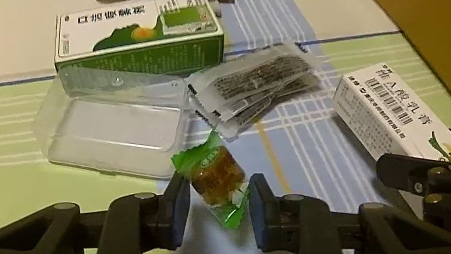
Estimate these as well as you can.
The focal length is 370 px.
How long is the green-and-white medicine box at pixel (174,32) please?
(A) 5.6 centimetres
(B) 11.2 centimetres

B

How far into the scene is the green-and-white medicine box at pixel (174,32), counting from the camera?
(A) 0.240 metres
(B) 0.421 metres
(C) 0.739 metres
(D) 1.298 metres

A

